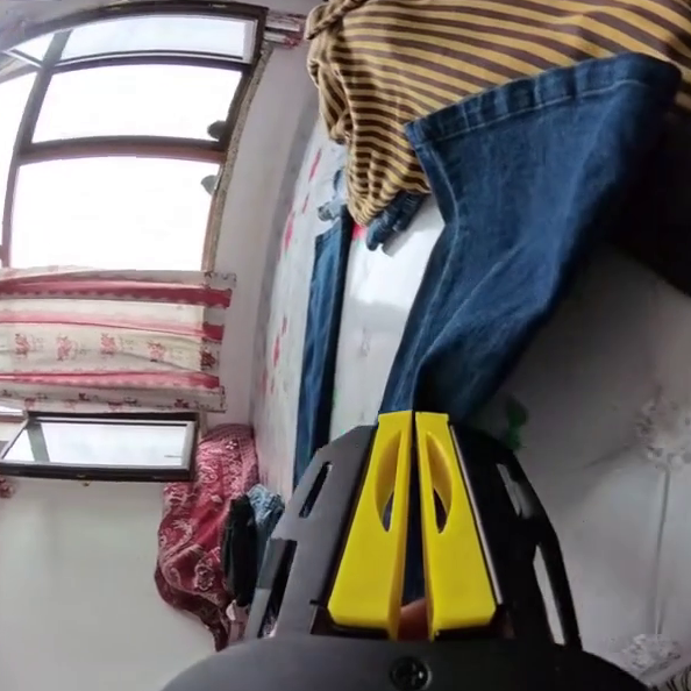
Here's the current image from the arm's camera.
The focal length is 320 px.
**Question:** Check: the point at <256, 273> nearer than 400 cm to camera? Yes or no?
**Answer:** yes

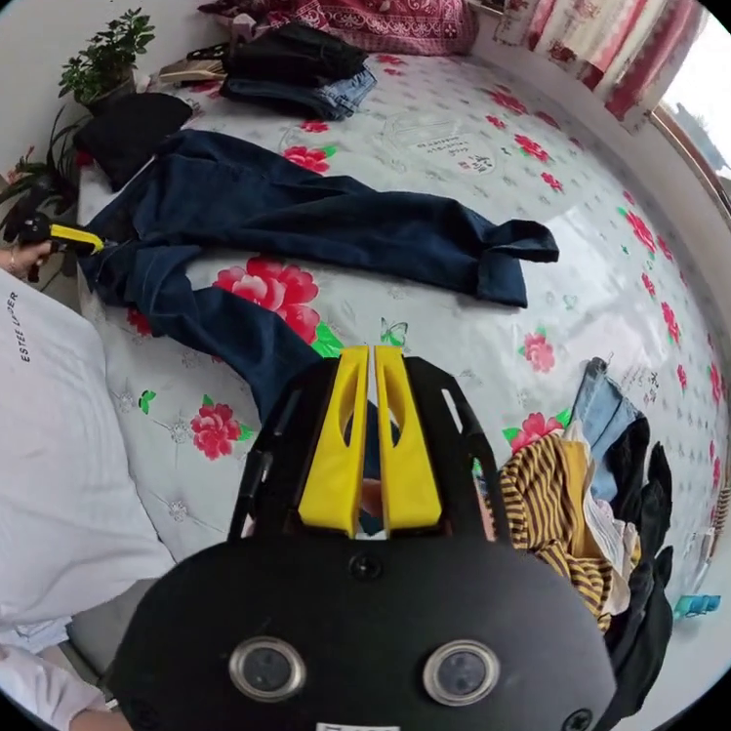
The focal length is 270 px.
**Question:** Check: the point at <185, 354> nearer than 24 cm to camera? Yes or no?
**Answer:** no

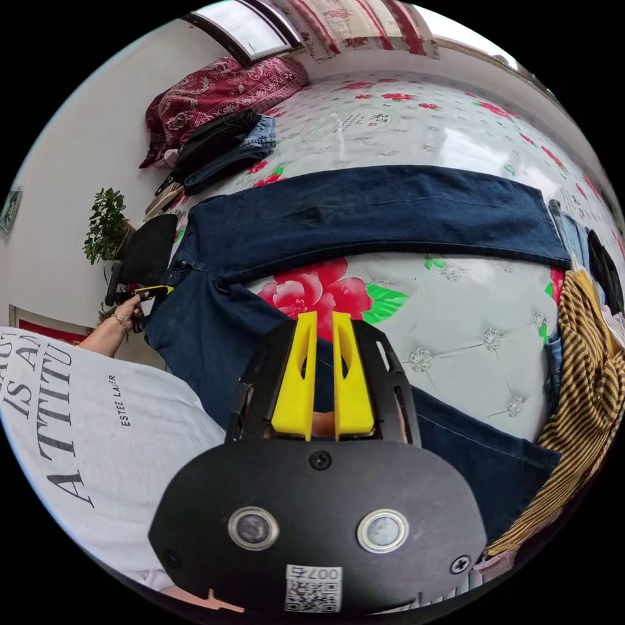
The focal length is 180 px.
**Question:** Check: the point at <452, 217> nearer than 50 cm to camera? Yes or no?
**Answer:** yes

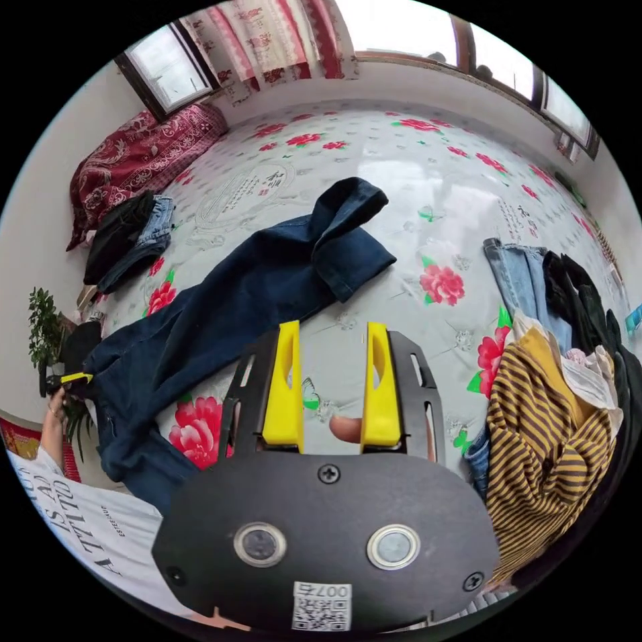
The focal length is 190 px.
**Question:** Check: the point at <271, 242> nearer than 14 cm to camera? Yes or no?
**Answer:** no

